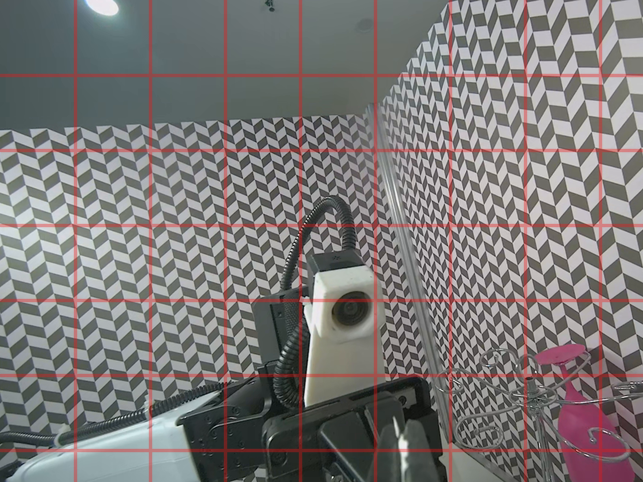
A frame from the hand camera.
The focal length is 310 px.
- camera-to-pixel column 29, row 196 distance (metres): 0.751
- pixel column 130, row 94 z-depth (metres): 0.689
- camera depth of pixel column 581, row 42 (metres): 0.343
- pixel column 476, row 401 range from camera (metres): 0.688
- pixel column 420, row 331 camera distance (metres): 0.848
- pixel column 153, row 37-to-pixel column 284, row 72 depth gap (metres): 0.109
